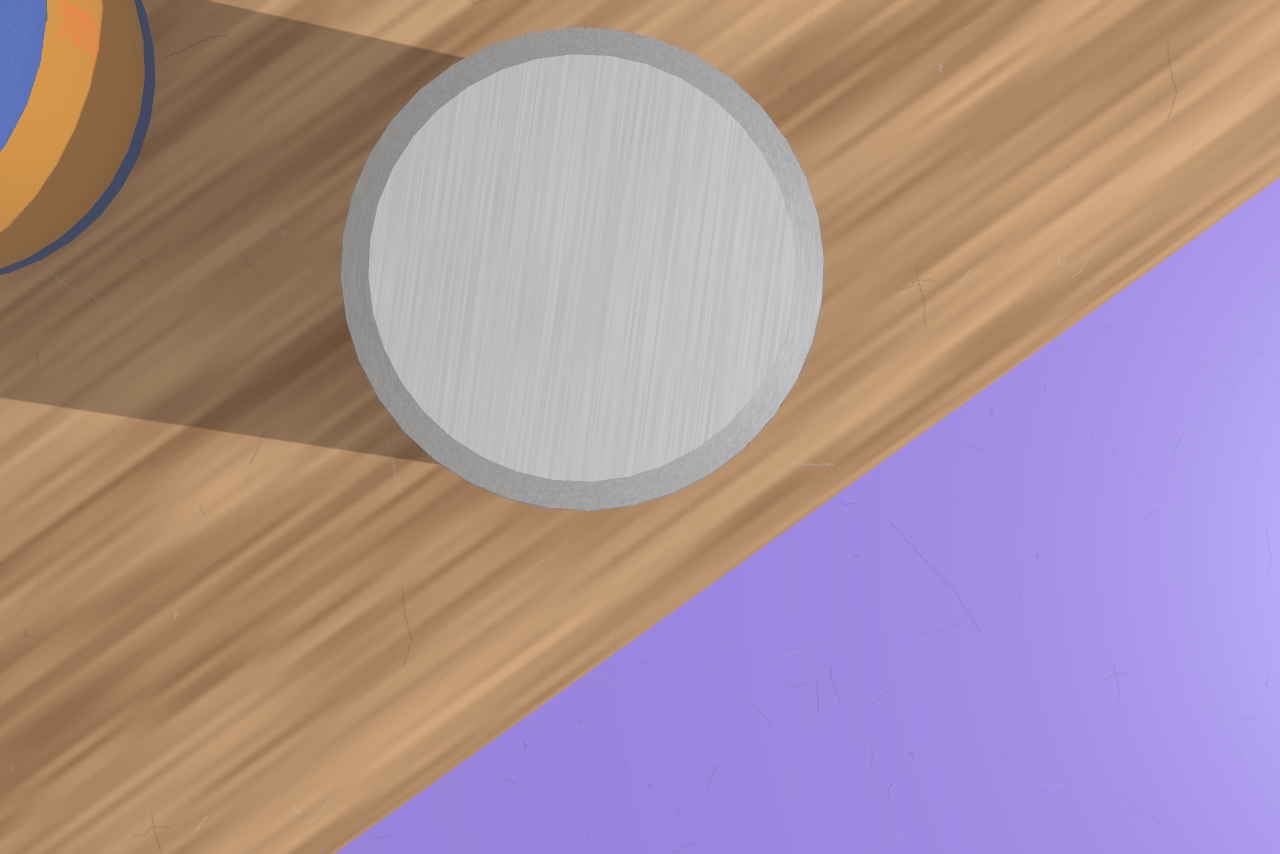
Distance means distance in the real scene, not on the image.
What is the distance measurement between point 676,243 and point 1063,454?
1.039 meters

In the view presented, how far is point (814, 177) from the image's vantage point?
64.0 centimetres

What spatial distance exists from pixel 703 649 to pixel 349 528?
90.9 cm

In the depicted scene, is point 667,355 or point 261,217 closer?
point 667,355

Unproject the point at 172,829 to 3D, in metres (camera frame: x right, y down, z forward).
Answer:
(-0.078, 0.068, 0.641)

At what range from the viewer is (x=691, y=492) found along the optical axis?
2.103 feet

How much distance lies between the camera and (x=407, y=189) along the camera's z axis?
518mm

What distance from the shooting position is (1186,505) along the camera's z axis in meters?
1.544

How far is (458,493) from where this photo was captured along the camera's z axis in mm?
641

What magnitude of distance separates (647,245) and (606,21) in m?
0.129

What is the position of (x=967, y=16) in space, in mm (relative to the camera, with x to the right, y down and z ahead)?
(55, -69, 640)

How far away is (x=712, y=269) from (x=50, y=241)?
14.8 cm

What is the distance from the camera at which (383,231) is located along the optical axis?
518mm

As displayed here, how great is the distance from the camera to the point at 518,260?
51.8cm

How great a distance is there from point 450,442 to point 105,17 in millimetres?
103

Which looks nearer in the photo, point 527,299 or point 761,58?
point 527,299

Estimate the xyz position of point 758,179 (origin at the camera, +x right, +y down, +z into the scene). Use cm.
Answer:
(1.6, -3.4, 51.8)

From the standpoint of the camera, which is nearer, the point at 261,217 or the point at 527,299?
the point at 527,299

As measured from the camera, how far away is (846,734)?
154.5cm

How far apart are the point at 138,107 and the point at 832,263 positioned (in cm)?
11.8

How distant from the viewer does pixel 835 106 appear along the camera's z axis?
0.640 metres
